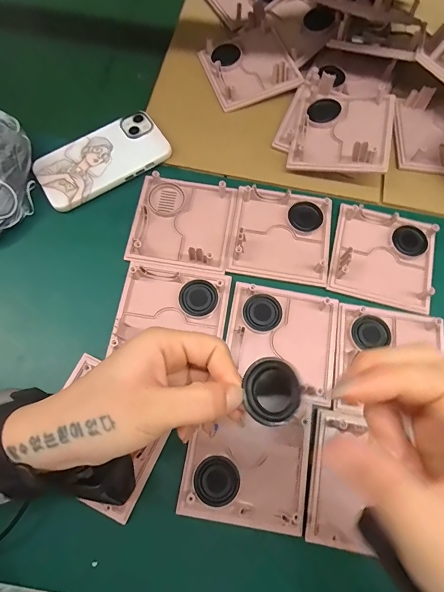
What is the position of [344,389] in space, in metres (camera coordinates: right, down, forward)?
(0.052, 0.040, 0.148)

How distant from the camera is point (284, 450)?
0.312 metres

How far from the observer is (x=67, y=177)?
15.49 inches

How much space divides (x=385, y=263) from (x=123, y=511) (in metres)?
0.349

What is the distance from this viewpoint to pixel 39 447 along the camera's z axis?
0.183 metres

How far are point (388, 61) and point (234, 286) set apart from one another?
36.4 cm

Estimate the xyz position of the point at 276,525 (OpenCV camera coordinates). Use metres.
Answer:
(0.046, 0.192, 0.292)

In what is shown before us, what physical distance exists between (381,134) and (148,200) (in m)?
0.277

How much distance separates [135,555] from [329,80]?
550 mm

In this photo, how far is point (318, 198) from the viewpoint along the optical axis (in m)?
0.394

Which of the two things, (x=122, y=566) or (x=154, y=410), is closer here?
(x=154, y=410)

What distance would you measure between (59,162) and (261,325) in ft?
0.974

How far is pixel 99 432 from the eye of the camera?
0.577 ft

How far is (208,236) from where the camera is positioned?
0.384 m

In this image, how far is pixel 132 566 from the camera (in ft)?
1.044

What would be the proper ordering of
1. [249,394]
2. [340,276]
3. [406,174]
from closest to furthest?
[249,394]
[340,276]
[406,174]

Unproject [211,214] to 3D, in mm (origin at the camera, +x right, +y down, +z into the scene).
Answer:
(-12, -92, 392)

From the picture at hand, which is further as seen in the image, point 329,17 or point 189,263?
point 329,17

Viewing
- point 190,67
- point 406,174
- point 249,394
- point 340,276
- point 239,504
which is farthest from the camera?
point 190,67

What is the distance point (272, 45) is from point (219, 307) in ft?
1.184

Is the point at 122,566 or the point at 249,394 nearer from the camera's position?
the point at 249,394

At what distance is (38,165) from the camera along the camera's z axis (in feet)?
1.299

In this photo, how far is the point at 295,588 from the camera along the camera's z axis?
0.302 m
